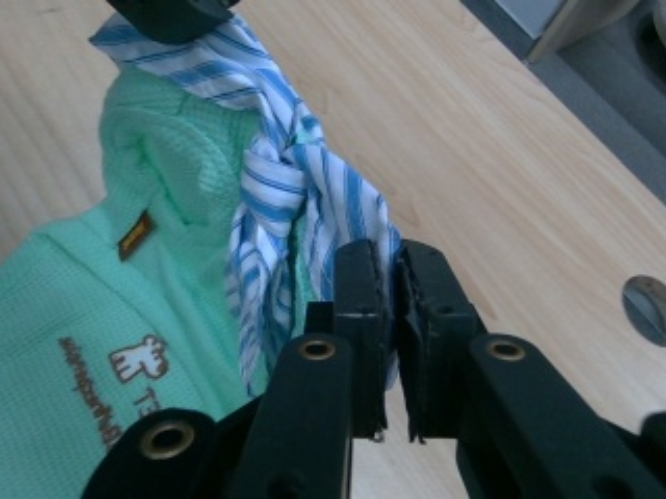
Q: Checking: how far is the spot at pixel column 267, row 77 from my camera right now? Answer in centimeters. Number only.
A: 11.3
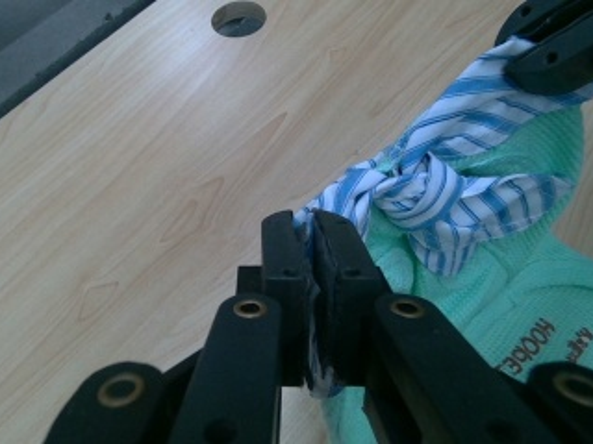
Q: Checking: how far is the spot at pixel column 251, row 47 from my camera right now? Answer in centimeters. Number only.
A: 33.5
